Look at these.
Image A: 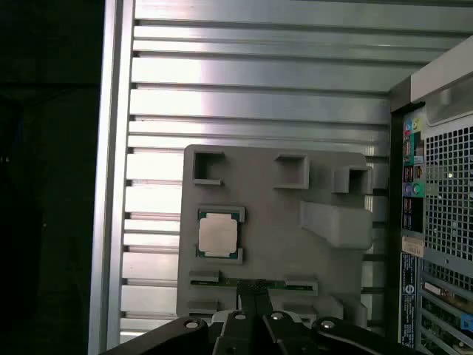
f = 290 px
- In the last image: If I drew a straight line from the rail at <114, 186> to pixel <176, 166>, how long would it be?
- 7.9 cm.
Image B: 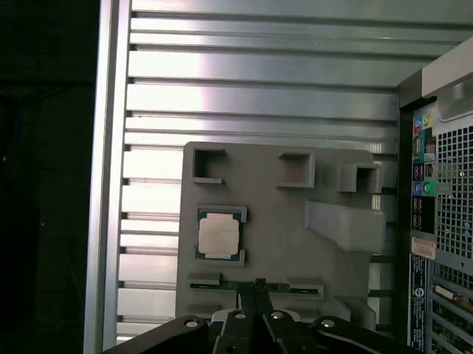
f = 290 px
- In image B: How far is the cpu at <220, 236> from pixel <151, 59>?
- 22.2 cm.
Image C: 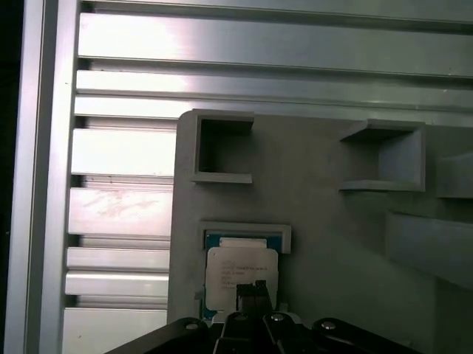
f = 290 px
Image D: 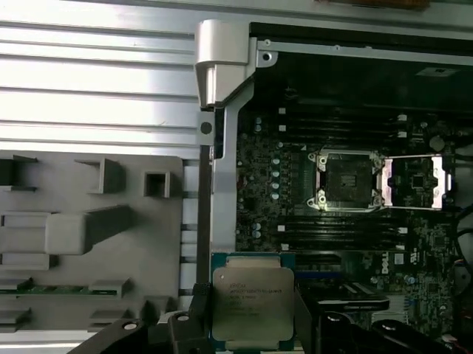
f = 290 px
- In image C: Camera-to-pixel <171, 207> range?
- 19.8 cm.
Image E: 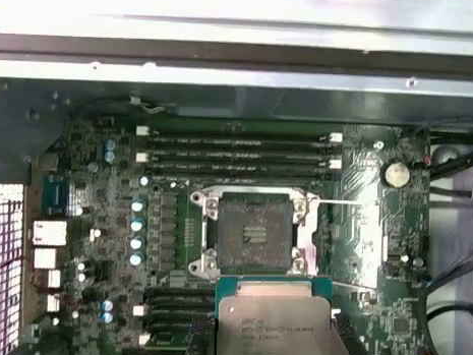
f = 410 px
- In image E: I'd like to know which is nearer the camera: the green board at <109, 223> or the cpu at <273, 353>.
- The cpu.
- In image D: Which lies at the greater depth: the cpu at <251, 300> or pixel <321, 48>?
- Pixel <321, 48>.
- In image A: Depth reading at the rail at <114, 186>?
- 35.8 cm.
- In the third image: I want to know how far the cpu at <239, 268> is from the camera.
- 17.7 cm.
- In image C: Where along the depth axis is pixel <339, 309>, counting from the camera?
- 19.4 cm.
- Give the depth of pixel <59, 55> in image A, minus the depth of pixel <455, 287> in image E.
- 84.0 cm.
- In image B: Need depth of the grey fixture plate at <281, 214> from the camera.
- 33.5 cm.
